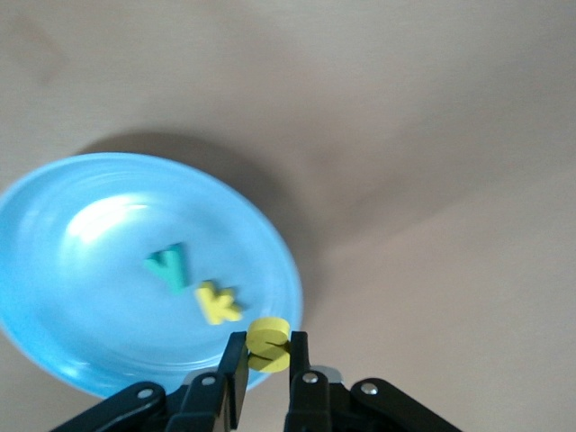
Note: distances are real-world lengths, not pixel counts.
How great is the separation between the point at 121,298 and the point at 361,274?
0.548 feet

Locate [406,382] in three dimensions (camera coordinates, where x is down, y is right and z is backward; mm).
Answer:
(133, 95, -285)

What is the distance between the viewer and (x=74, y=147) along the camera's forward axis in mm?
201

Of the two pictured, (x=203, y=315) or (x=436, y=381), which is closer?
(x=203, y=315)

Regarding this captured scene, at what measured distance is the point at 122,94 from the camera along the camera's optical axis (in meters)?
0.189

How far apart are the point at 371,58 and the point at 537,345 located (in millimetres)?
250

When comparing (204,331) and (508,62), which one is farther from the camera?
(204,331)

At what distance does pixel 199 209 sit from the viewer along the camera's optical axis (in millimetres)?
210

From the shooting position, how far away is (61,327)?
0.244 meters

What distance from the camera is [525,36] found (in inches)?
6.98

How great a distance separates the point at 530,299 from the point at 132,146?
28.6 centimetres

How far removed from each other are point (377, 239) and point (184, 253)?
0.125 metres

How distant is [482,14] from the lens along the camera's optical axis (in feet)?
0.568

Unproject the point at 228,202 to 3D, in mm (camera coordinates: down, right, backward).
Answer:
(-10, -36, -200)

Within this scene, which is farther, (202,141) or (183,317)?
(183,317)

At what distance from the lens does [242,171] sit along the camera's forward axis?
20.8 cm

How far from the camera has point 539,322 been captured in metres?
0.258
